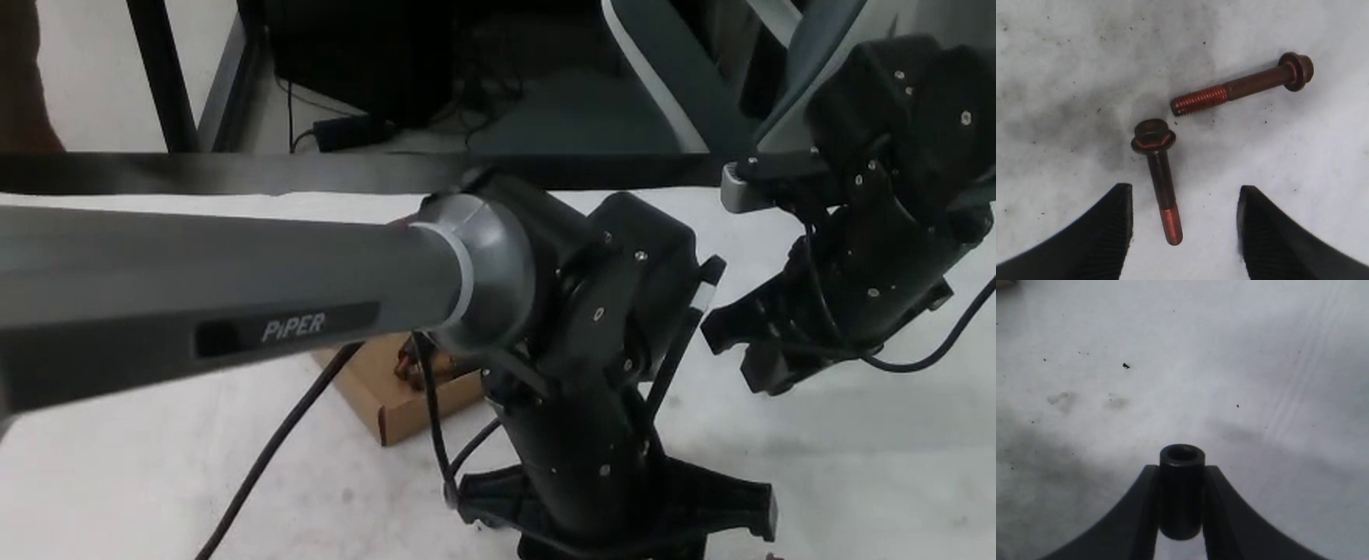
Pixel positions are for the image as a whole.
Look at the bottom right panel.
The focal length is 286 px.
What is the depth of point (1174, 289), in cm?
16.4
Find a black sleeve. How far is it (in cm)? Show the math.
Pixel: (1180, 499)
Endpoints: (1182, 444), (1182, 539)
Size in pixels = 539 - 444 = 95 px
Physical size: about 3.6 cm
Distance = focal length * physical size / size in pixels = 286 * 3.6 / 95 = 10.8 cm
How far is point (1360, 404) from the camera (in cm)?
15.9
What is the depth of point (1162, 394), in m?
0.170
